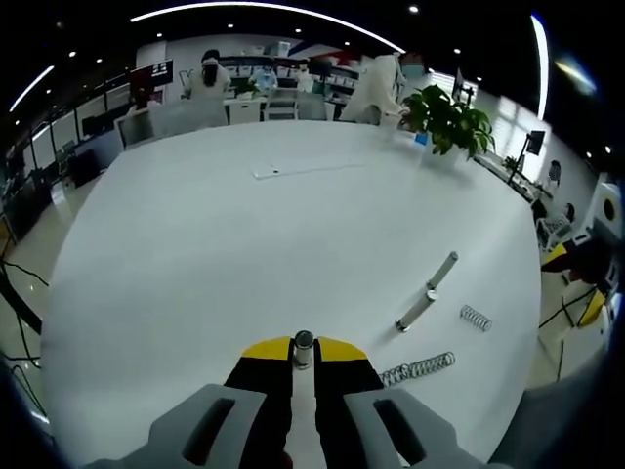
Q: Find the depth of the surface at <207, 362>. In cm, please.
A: Depth: 13.9 centimeters.
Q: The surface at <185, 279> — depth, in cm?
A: Approximately 19.7 centimeters.
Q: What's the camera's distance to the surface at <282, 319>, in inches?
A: 7.1 inches from the camera.
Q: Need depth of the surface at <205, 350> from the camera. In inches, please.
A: Around 5.8 inches.
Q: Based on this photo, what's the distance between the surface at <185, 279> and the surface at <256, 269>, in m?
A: I'd say 0.083 meters.
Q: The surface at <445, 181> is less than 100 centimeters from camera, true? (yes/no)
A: Yes
